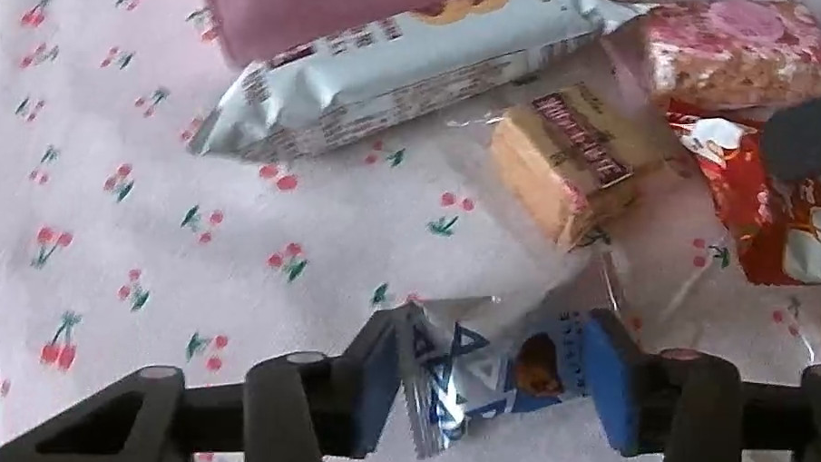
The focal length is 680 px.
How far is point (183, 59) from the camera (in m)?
0.222
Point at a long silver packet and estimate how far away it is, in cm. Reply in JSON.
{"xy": [338, 90], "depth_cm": 18.1}
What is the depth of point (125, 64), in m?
0.220
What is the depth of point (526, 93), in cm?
20.7
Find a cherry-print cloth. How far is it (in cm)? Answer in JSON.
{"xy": [0, 229], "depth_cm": 18.0}
